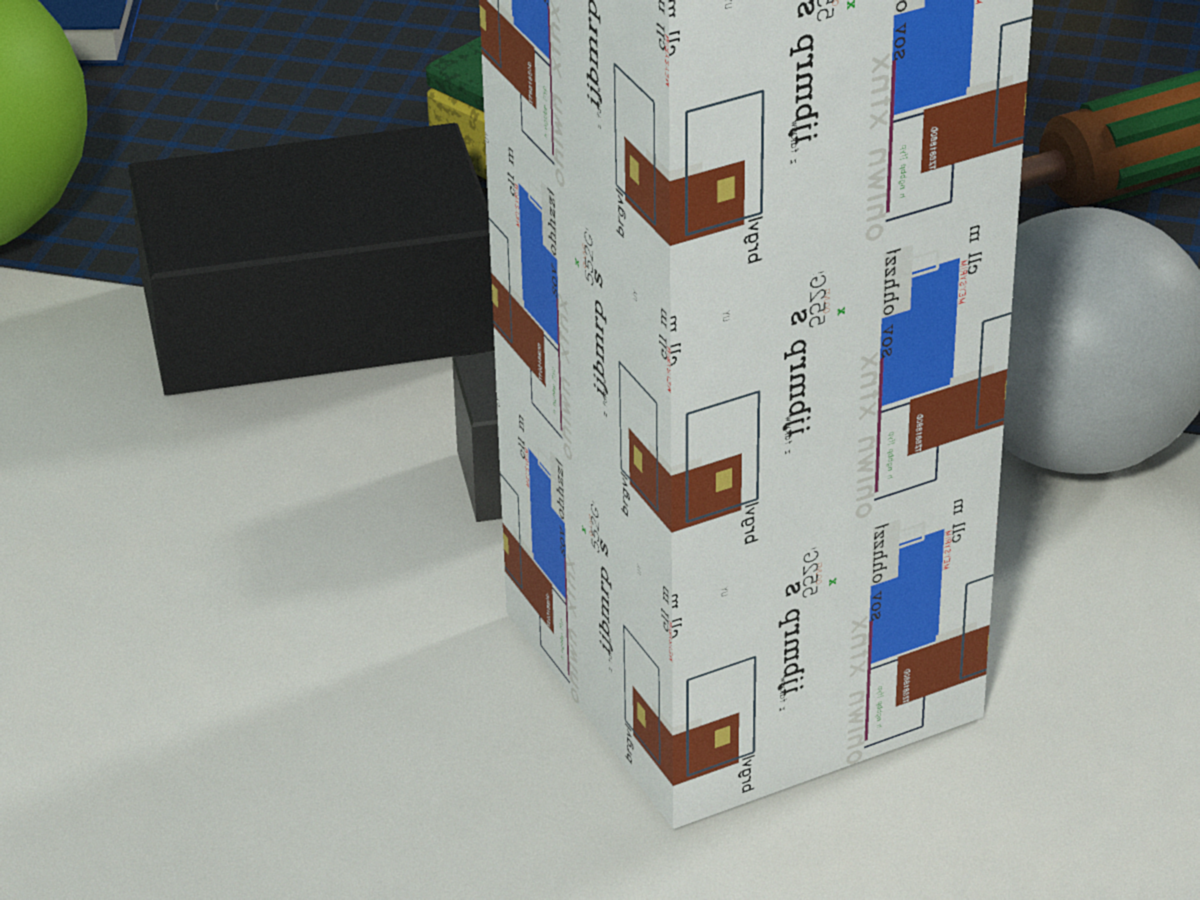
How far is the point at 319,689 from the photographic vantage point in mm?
653

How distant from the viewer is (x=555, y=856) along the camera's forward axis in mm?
612

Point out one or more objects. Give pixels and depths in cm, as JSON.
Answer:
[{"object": "ball", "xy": [1100, 342], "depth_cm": 66.8}]

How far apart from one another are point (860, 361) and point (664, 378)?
0.126ft

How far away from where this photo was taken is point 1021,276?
67.7 cm

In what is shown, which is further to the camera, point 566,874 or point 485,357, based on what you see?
point 485,357

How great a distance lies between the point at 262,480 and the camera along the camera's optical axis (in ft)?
2.33

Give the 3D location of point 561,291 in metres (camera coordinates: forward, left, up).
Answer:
(0.590, 0.007, 0.029)

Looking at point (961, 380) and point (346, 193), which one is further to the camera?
point (346, 193)

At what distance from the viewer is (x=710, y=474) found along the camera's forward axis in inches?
22.50

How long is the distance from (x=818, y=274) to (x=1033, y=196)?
25.1 centimetres

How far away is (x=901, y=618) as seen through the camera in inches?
24.20

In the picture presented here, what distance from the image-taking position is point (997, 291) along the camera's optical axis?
0.58m

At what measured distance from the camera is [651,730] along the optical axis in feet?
2.01

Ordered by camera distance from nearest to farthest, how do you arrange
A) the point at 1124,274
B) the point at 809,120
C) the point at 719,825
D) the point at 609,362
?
the point at 809,120 < the point at 609,362 < the point at 719,825 < the point at 1124,274

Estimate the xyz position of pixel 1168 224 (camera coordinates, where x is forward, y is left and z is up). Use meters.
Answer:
(0.786, -0.137, 0.054)

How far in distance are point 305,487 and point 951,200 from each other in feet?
0.65

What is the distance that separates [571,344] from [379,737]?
0.10 m
